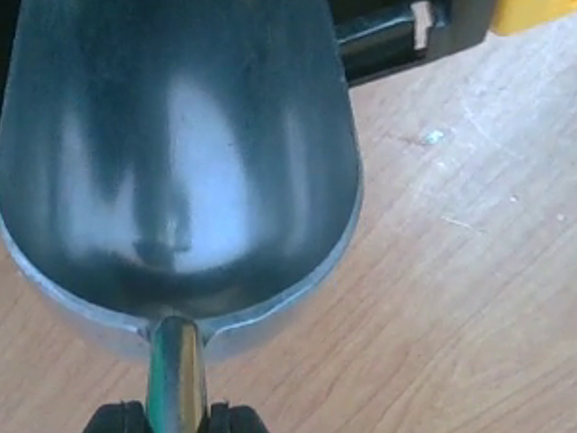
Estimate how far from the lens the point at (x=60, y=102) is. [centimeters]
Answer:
Roughly 10.9 cm.
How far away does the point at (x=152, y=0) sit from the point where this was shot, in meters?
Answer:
Depth: 0.115 m.
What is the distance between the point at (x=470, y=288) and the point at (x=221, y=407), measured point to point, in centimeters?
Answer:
About 17.8 cm apart.
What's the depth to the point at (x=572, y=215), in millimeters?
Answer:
The depth is 243 mm.
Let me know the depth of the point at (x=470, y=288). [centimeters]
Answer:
The depth is 25.5 cm.
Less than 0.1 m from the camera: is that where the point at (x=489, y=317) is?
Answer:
No
